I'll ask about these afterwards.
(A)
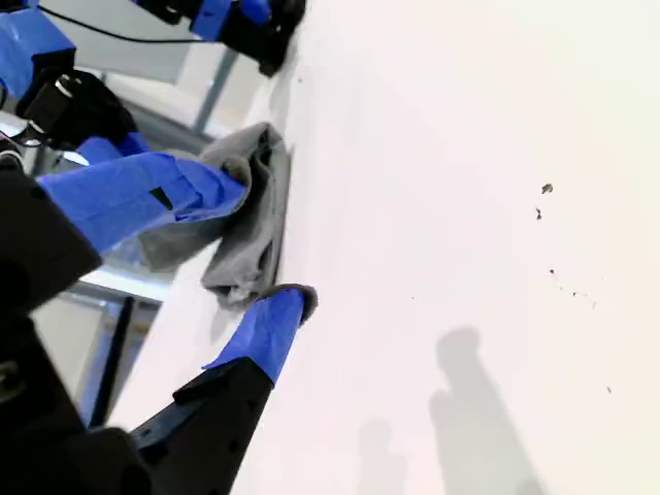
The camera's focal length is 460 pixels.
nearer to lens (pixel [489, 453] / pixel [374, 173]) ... Pixel [489, 453]
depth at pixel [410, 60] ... 28.2 centimeters
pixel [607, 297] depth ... 12.8 centimeters
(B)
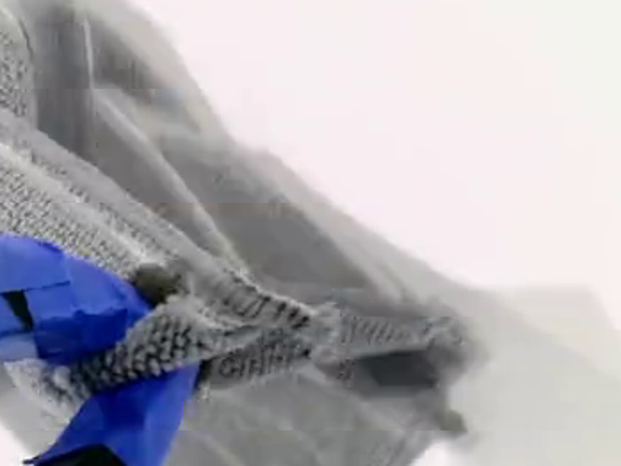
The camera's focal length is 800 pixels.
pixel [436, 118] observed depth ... 19.4 centimeters
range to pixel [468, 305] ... 20.0 centimeters
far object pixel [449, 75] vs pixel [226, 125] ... Pixel [226, 125]
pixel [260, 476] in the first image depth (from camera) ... 26.5 centimeters
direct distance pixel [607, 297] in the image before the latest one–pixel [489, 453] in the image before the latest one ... 5.9 centimeters
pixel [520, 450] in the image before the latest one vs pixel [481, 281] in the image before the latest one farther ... Pixel [481, 281] in the image before the latest one
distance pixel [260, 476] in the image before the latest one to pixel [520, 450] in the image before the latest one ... 17.6 centimeters
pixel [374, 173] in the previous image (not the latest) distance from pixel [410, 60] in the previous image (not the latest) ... 7.3 centimeters
